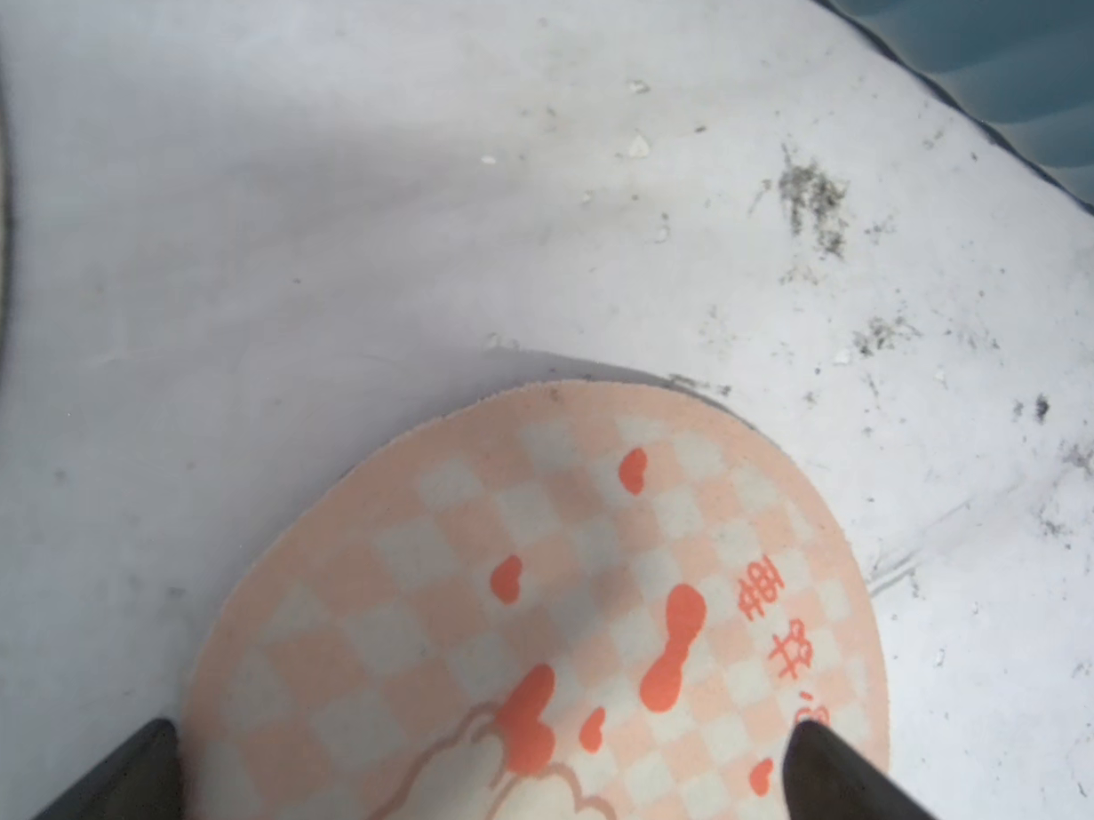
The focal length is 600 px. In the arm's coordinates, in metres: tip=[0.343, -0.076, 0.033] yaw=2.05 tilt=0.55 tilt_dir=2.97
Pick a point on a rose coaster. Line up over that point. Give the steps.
Rose coaster: pixel (515, 665)
Going straight down, the gripper lands at: (489, 742)
Gap right in the picture ~ 0.005 m
Gap up in the picture ~ 0.011 m
Picture right, in the arm's axes = (cos(yaw), sin(yaw)) = (cos(2.05), sin(2.05)) = (-0.461, 0.887)
Picture up, in the arm's axes = (-sin(yaw), cos(yaw)) = (-0.887, -0.461)
Move = gap right * picture right + gap up * picture up = 0.005 * (-0.461, 0.887) + 0.011 * (-0.887, -0.461) = (-0.012, -0.001) m
Target = tip + move = (0.343, -0.076) + (-0.012, -0.001) = (0.331, -0.077) m
Distance to move = sqrt((-0.012)**2 + (-0.001)**2) = 0.012 m
Lined up before moving (within 0.02 m)? 0.012 < 0.02, so yes
